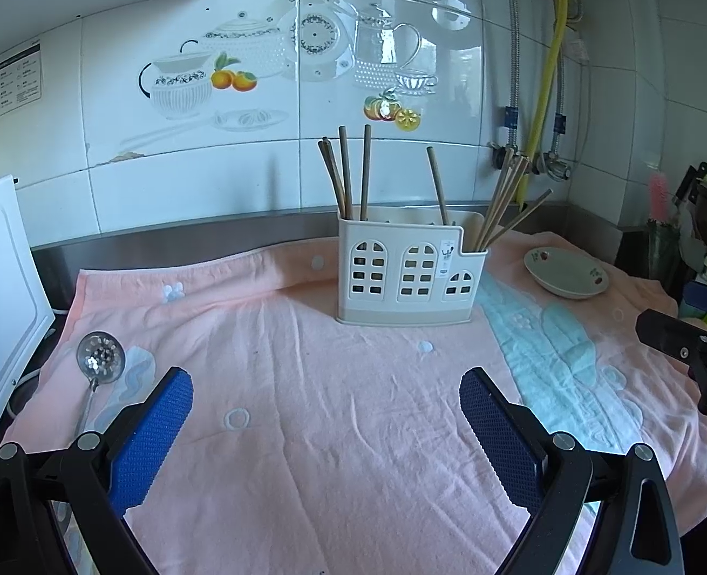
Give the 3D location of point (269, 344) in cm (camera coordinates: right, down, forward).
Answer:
(-10.2, 6.9, 39.2)

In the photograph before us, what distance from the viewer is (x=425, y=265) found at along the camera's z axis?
1.308 feet

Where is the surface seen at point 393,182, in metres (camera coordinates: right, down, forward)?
(0.067, -0.173, 0.530)

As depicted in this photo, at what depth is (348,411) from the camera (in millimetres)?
311

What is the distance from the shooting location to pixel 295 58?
0.384m

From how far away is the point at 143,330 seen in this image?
1.247ft

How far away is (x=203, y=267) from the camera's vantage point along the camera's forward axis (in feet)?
1.502

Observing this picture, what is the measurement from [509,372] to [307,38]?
521 mm

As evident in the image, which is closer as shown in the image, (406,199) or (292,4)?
(292,4)

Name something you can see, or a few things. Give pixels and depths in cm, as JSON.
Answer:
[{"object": "shallow ceramic dish", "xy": [566, 279], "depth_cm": 55.1}, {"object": "pink towel", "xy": [323, 441], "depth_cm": 27.9}, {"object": "metal slotted spoon", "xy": [100, 357], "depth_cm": 29.5}, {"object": "white utensil holder", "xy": [409, 279], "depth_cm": 40.8}]

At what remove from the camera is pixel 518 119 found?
0.541 metres

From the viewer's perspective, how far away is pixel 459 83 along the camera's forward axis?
473 millimetres

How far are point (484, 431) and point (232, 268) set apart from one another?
44.3 cm

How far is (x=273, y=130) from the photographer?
16.88 inches

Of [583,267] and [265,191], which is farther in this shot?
[583,267]

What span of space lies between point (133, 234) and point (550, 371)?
607mm

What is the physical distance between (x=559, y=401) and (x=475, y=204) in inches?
15.77

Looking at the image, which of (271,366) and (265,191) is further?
(265,191)
